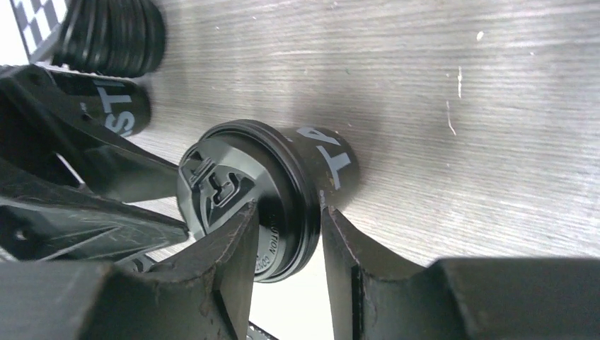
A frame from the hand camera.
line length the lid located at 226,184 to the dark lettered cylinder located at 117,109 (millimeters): 239
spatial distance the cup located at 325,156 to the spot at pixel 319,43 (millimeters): 90
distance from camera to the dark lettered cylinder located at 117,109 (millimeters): 320
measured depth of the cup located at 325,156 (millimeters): 182
